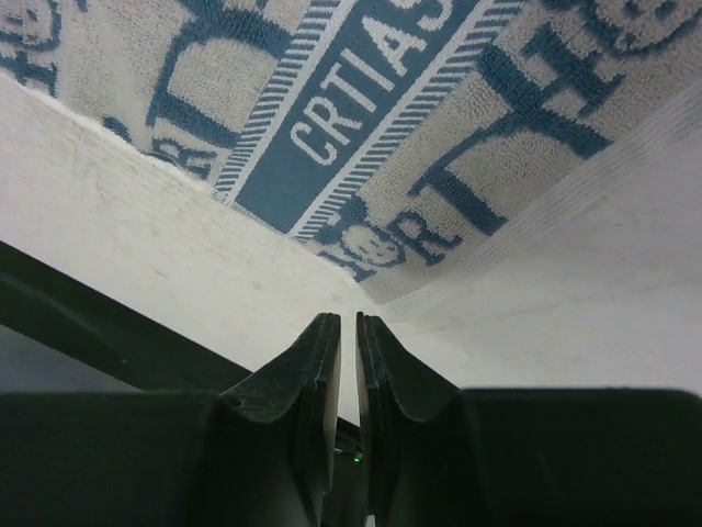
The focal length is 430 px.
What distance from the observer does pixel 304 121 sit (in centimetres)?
14.1

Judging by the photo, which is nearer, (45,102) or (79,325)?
(45,102)

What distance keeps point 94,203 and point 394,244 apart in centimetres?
14.1

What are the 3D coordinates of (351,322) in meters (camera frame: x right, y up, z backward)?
(0.001, -0.030, -0.219)

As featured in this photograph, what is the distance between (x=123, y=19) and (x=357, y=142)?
81 millimetres

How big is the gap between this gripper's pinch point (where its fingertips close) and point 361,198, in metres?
0.04

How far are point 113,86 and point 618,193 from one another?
0.562ft

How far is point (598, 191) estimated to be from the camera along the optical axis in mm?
133

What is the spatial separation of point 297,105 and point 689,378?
19.9 cm

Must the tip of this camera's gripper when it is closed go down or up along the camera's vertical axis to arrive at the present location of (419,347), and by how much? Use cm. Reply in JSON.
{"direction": "down", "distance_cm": 2.5}

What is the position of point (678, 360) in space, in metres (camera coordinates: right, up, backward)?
(0.139, -0.042, -0.180)

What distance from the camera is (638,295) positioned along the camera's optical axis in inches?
6.28

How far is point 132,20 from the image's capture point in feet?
0.43

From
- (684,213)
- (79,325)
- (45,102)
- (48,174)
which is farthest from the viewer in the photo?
(79,325)

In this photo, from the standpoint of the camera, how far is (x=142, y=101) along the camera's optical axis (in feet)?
0.50

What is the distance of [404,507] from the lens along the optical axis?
6.4 cm

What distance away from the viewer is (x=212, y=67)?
0.14 meters

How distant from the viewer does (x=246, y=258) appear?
0.20 m

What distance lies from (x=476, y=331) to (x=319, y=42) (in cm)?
14.0

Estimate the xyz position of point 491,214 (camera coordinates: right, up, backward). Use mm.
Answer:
(50, 16, -150)

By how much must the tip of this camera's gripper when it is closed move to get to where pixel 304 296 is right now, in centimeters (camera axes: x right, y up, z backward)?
(-1.9, 0.2, -6.4)

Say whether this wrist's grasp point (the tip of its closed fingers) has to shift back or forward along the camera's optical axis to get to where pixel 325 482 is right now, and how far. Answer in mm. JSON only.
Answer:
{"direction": "back", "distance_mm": 42}

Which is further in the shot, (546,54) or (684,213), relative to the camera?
(684,213)

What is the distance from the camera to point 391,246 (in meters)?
0.17

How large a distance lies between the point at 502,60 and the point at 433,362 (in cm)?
15.7

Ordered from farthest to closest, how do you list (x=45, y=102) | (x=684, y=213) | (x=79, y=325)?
(x=79, y=325) > (x=45, y=102) > (x=684, y=213)
